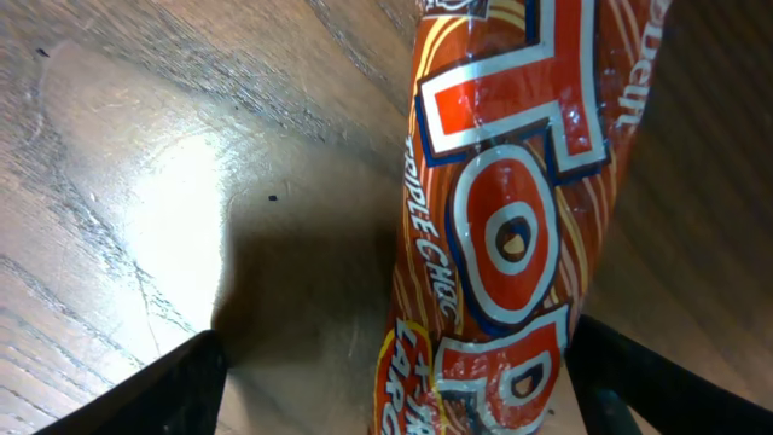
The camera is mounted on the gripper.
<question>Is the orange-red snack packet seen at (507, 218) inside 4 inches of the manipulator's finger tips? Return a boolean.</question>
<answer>True</answer>
